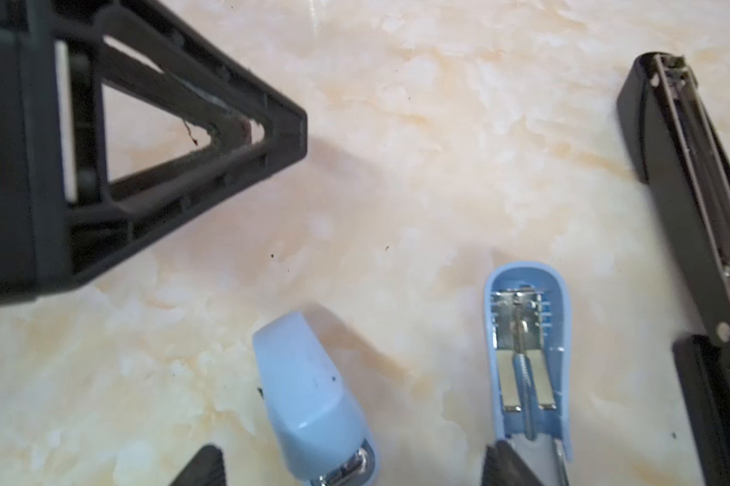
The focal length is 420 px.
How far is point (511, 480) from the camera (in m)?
0.079
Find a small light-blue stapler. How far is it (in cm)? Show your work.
Position in the image: (313, 409)
Edges: (272, 427), (352, 395)
Span in pixels = √((352 - 272)² + (427 - 395)²) = 86 px
Actual span ≈ 2.4 cm
Depth = focal length · actual span / span in pixels = 420 · 2.4 / 86 = 11.7 cm
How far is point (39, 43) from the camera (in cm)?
7.4
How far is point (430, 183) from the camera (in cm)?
21.6
